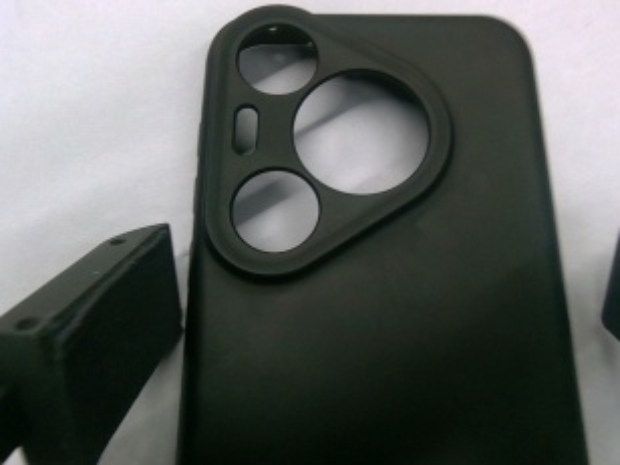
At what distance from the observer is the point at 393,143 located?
107mm

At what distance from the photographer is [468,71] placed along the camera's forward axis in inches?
3.99

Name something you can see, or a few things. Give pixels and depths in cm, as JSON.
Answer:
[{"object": "white table sheet", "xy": [39, 113], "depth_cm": 11.6}, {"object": "black phone case", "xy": [381, 294], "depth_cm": 8.1}]

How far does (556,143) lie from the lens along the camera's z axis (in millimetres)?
104

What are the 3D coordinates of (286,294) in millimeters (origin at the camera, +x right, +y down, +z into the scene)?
(-5, 13, 93)

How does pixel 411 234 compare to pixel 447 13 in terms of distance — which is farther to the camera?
pixel 447 13

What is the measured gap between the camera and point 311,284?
0.086m

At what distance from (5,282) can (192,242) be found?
0.147 ft

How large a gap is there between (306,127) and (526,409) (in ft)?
0.262

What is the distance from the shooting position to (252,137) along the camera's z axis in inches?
4.13

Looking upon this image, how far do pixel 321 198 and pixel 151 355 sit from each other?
0.136ft

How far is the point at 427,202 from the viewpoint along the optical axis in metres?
0.087

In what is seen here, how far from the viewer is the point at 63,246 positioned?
106 mm

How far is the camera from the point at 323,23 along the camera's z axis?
105mm

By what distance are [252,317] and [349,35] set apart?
7.0 cm

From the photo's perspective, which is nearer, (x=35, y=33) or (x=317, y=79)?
(x=317, y=79)

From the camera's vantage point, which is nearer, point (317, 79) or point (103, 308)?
point (103, 308)

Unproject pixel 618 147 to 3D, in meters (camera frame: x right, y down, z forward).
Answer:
(0.077, -0.021, 0.102)
